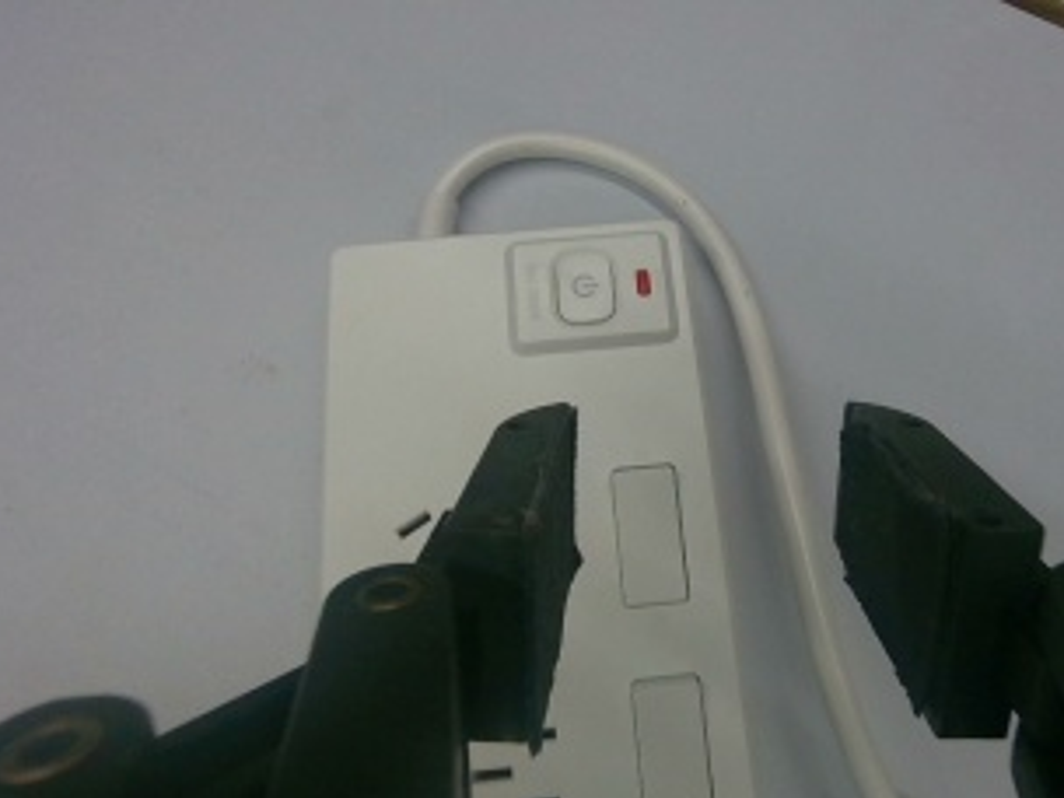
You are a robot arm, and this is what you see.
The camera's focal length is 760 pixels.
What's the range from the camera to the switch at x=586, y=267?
17.7cm
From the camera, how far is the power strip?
17.5cm
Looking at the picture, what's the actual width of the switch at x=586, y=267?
1.3cm
